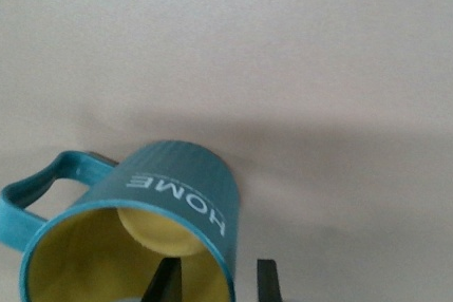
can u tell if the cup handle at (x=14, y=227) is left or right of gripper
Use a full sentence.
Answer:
For alignment with the cup handle at (x=14, y=227), the direction of travel is left.
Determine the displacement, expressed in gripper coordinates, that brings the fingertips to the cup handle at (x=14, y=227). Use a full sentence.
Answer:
The fingertips will meet the cup handle at (x=14, y=227) after a gripper-frame move of 3.3 inches to the left, 0.8 inches up and 0.2 inches forward.
